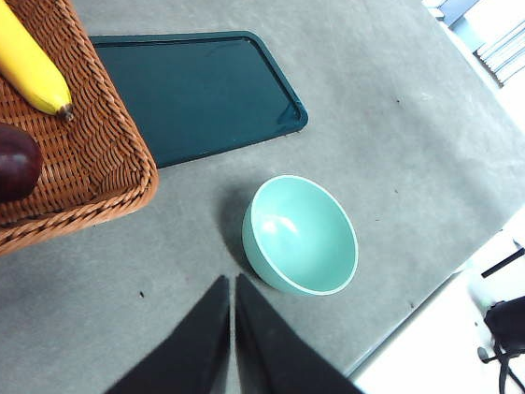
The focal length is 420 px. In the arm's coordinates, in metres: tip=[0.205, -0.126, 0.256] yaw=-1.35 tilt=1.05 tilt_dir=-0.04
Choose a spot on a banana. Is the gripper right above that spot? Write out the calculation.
Banana: at (4, 35)
Going straight down, the gripper lands: below the image
Gap right in the image: about -0.135 m
Gap up in the image: about 0.258 m
Image right, in the arm's axes = (cos(yaw), sin(yaw)) = (cos(-1.35), sin(-1.35)) = (0.219, -0.976)
Image up, in the arm's axes = (-sin(yaw), cos(yaw)) = (0.976, 0.219)
Move = gap right * image right + gap up * image up = -0.135 * (0.219, -0.976) + 0.258 * (0.976, 0.219) = (0.222, 0.188) m
New position = tip + move = (0.205, -0.126) + (0.222, 0.188) = (0.427, 0.062) m
Distance to move = sqrt(0.222^2 + 0.188^2) = 0.291 m
Lined up (within 0.02 m)? 0.291 >= 0.02, so no
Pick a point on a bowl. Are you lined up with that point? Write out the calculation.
Bowl: at (301, 235)
Going straight down, the gripper lands: below the image
Gap right in the image: about 0.182 m
Gap up in the image: about 0.178 m
Image right, in the arm's axes = (cos(yaw), sin(yaw)) = (cos(-1.35), sin(-1.35)) = (0.219, -0.976)
Image up, in the arm's axes = (-sin(yaw), cos(yaw)) = (0.976, 0.219)
Move = gap right * image right + gap up * image up = 0.182 * (0.219, -0.976) + 0.178 * (0.976, 0.219) = (0.214, -0.139) m
New position = tip + move = (0.205, -0.126) + (0.214, -0.139) = (0.419, -0.265) m
Distance to move = sqrt(0.214^2 + (-0.139)^2) = 0.255 m
Lined up (within 0.02 m)? 0.255 >= 0.02, so no
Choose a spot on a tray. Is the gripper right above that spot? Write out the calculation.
Tray: at (198, 91)
Going straight down, the gripper lands: below the image
Gap right in the image: about 0.051 m
Gap up in the image: about 0.334 m
Image right, in the arm's axes = (cos(yaw), sin(yaw)) = (cos(-1.35), sin(-1.35)) = (0.219, -0.976)
Image up, in the arm's axes = (-sin(yaw), cos(yaw)) = (0.976, 0.219)
Move = gap right * image right + gap up * image up = 0.051 * (0.219, -0.976) + 0.334 * (0.976, 0.219) = (0.337, 0.023) m
New position = tip + move = (0.205, -0.126) + (0.337, 0.023) = (0.542, -0.103) m
Distance to move = sqrt(0.337^2 + 0.023^2) = 0.338 m
Lined up (within 0.02 m)? 0.338 >= 0.02, so no
